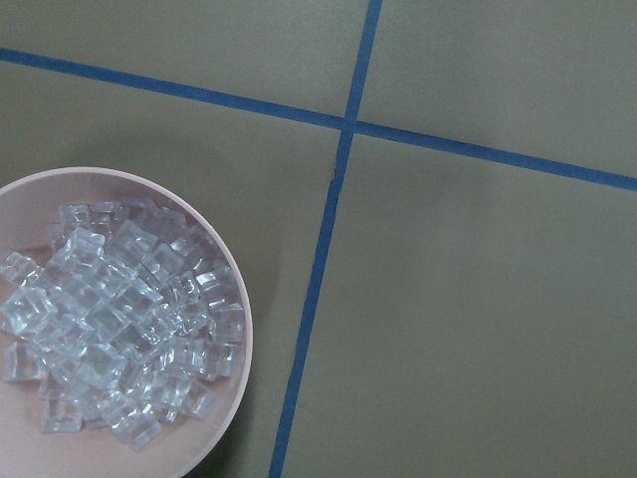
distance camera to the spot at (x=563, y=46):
0.366 m
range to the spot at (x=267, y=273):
0.367 m
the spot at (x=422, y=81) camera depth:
0.367 m
